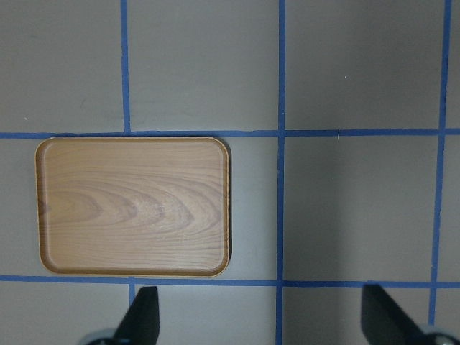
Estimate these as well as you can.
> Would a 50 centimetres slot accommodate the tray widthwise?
yes
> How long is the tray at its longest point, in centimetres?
31.6 centimetres
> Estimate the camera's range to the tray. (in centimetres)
53.5 centimetres
